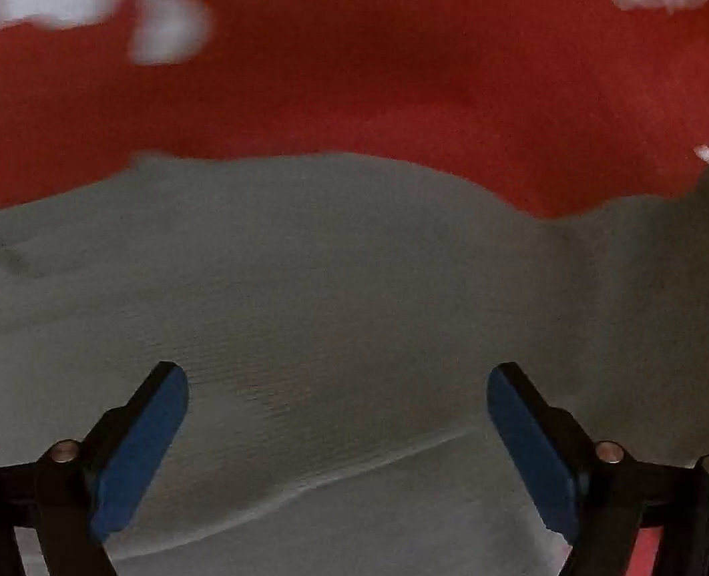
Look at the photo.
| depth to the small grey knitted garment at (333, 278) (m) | 0.20 |
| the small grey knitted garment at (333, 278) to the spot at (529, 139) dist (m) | 0.15 |
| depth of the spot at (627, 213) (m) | 0.22 |
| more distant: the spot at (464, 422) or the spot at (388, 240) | spot at (388, 240) |
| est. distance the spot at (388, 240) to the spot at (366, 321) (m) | 0.04 |
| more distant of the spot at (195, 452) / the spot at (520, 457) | spot at (195, 452) |
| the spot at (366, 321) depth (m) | 0.19 |
